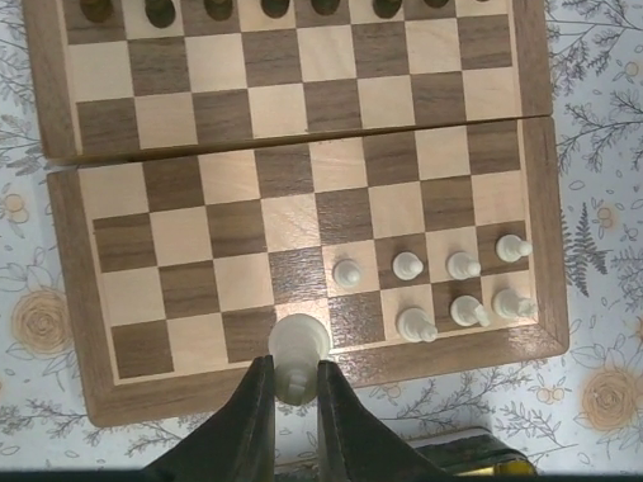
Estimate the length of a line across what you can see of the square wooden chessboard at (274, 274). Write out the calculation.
Physical size ≈ 28.7 cm
Edges: (68, 300), (560, 239)
Size in the image = √((560 - 68)² + (300 - 239)²) = 496 px
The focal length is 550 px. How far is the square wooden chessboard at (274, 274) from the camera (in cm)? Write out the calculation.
Depth = focal length · physical size / size in the image = 550 · 28.7 / 496 = 31.8 cm
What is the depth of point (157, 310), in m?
0.305
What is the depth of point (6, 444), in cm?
32.7
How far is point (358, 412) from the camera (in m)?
0.102
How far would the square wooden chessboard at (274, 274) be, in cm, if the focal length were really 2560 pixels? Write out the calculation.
Depth = focal length · physical size / size in the image = 2560 · 28.7 / 496 = 148.1 cm
